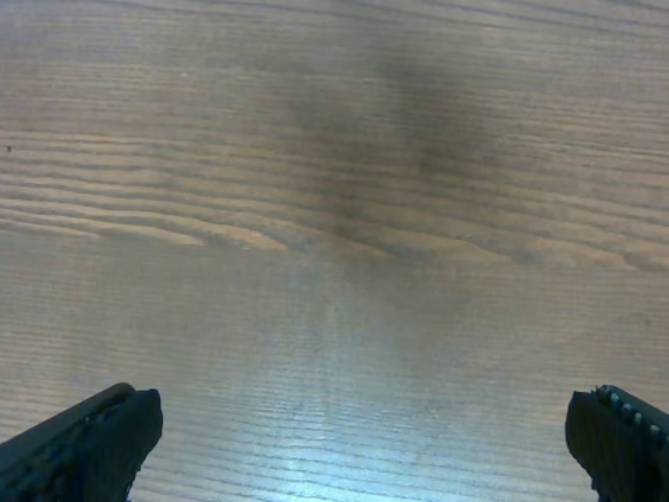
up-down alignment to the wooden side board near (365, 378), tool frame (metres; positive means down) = 0.141
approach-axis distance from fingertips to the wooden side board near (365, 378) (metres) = 0.168
